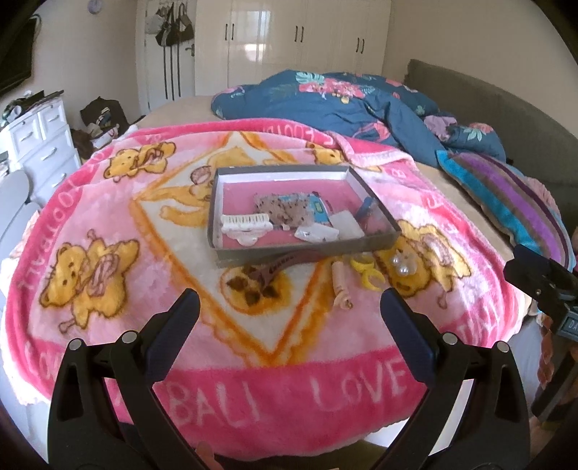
Determine whether the pink teddy-bear blanket near 119,231 is located at a distance greater than 20 cm from the camera. (yes/no)
yes
Give an estimate of the distance between the surface at 334,294 and the pink teddy-bear blanket near 119,231. Use cm.
roughly 37.4 cm
does the surface at 167,224 exceed 49 cm in distance from the camera
(yes/no)
no
What is the range offset of the surface at 175,56 behind the surface at 283,234? Use cm.
roughly 171.7 cm
Which is closer to where the photo was taken from, the surface at 146,175 or the surface at 334,294?
the surface at 334,294
Tell me the distance between the camera and the surface at 401,396. Use cm.
roughly 18.2 cm
